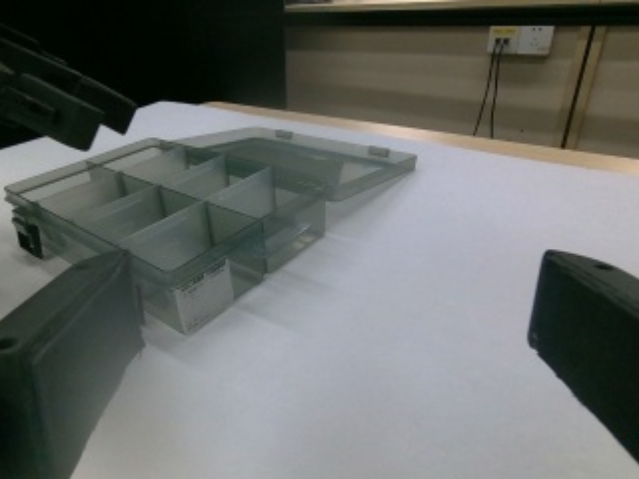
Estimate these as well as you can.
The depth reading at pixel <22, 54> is 25.2 cm.
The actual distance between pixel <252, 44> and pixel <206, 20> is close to 18.3 cm.
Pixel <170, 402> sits 18.6 cm from the camera.
